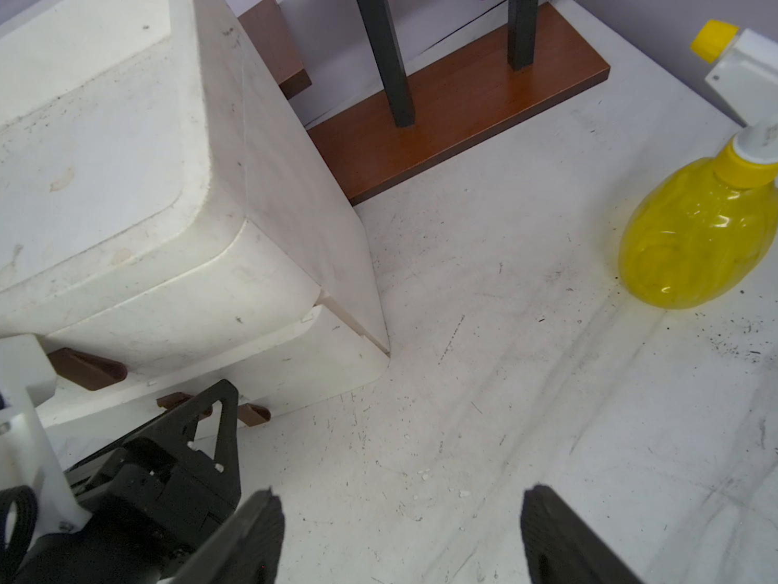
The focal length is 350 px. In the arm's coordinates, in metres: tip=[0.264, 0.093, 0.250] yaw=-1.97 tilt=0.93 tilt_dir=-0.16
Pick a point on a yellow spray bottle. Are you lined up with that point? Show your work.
Yellow spray bottle: at (700, 228)
Going straight down, the gripper lands at: (484, 490)
Error right in the image ≈ 0.169 m
Error up in the image ≈ 0.153 m
Image right, in the arm's axes = (cos(yaw), sin(yaw)) = (cos(-1.97), sin(-1.97)) = (-0.389, -0.921)
Image up, in the arm's axes = (-sin(yaw), cos(yaw)) = (0.921, -0.389)
Move = error right × image right + error up × image up = 0.169 × (-0.389, -0.921) + 0.153 × (0.921, -0.389) = (0.075, -0.215) m
Target = tip + move = (0.264, 0.093) + (0.075, -0.215) = (0.339, -0.122) m
Distance to move = √(0.075² + (-0.215)²) = 0.228 m
Lined up (within 0.02 m)? 0.228 ≥ 0.02, so no
